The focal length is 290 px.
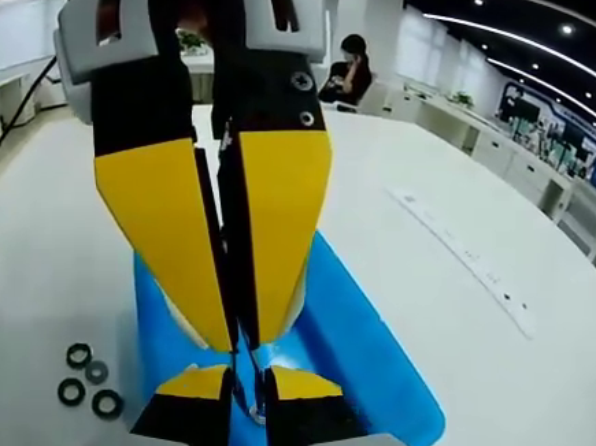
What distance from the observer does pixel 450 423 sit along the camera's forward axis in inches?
5.70

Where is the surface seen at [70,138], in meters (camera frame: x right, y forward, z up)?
(-0.405, 0.393, 0.164)

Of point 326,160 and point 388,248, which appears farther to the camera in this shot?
point 388,248

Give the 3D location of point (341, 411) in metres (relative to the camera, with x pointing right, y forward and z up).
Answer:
(0.015, 0.072, -0.054)

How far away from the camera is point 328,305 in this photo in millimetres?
181

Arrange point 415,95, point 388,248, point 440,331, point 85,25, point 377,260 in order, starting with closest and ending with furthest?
1. point 85,25
2. point 440,331
3. point 377,260
4. point 388,248
5. point 415,95

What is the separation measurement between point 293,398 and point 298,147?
72 mm

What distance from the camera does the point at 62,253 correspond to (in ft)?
0.62

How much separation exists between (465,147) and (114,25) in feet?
13.19

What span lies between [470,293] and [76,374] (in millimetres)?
349

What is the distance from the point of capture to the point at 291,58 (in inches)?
2.49

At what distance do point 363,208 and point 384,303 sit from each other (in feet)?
0.49

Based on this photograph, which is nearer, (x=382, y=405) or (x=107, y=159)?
(x=107, y=159)

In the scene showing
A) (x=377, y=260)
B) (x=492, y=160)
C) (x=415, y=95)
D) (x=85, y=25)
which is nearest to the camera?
(x=85, y=25)

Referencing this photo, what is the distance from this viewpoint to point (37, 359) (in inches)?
4.44

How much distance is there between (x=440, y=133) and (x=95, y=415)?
11.770 feet

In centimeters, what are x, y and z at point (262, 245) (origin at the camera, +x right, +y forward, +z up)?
(-0.7, 6.0, -0.5)

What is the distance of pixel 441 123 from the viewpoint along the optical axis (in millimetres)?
2913

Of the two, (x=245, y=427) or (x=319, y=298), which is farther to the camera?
(x=319, y=298)

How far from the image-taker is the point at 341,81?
2135mm

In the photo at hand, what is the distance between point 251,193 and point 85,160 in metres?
0.41

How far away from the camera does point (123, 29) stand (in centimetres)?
4.9

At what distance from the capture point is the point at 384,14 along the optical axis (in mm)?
3390
